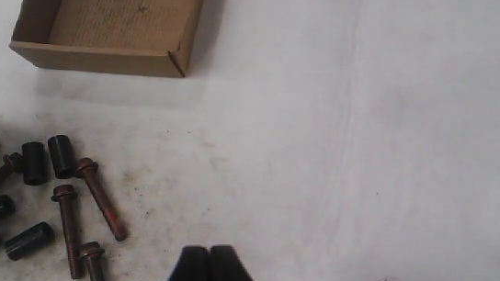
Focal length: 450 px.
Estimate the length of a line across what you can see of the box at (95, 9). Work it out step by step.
Real size ≈ 16.5 cm
Endpoints: (21, 4), (199, 16)
Apparent size = sqrt((199 - 21)^2 + (16 - 4)^2) = 178 px
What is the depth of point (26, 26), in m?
0.412
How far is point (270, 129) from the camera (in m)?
0.351
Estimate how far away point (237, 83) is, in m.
0.372
